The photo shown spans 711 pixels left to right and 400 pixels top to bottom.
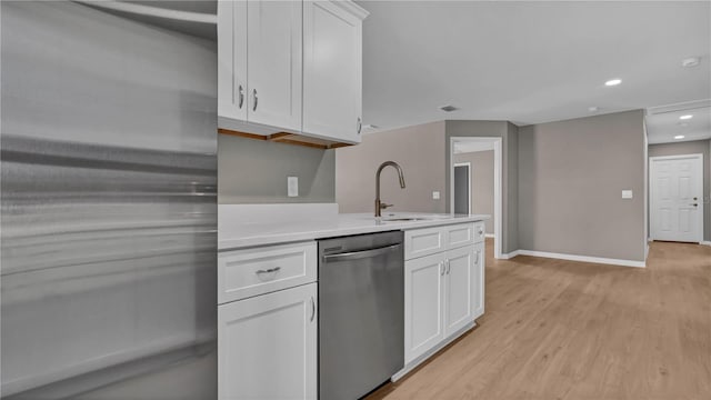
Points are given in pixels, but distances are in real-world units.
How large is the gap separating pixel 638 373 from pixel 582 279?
249 centimetres

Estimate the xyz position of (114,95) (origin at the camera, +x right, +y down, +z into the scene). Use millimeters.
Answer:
(-365, -159, 498)

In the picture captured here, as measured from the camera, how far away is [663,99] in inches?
168

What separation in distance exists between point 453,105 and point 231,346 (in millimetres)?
4396

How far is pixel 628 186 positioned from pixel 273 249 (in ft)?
18.8

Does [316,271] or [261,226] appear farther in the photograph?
[261,226]

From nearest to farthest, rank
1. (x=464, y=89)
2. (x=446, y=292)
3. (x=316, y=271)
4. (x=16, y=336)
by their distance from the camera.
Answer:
1. (x=16, y=336)
2. (x=316, y=271)
3. (x=446, y=292)
4. (x=464, y=89)

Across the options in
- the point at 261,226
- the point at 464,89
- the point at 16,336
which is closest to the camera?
the point at 16,336

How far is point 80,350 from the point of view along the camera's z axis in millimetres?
468

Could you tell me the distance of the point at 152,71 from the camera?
54cm

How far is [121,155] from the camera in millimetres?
506

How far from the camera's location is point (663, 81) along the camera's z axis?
12.0 ft

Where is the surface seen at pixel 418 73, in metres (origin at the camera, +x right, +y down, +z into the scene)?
(0.67, -1.35, 3.51)

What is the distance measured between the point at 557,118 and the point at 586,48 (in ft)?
8.93

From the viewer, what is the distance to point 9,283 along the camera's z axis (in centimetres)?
41

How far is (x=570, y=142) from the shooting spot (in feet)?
17.6

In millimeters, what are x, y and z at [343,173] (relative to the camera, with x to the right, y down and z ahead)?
(-249, -558, 7023)

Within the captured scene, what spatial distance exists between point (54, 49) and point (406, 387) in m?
1.88

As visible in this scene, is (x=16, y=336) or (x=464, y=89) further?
(x=464, y=89)

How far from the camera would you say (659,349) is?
220 centimetres

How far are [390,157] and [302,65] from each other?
4.64 meters

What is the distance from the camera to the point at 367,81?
374cm
